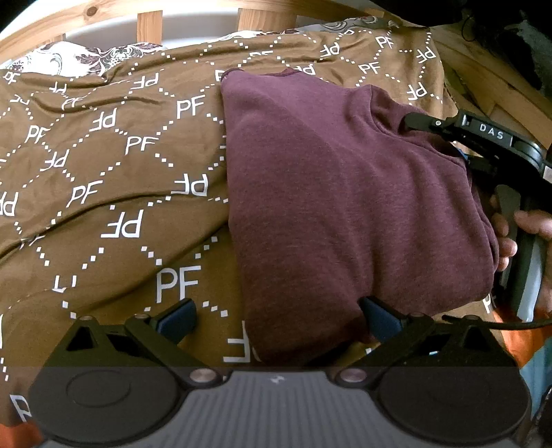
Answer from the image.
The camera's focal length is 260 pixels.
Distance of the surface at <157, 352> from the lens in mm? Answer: 68
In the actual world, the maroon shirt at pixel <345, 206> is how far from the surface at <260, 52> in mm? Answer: 281
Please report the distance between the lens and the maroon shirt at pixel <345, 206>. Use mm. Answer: 156
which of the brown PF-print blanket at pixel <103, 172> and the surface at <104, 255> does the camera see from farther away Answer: brown PF-print blanket at pixel <103, 172>
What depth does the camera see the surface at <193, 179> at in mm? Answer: 211
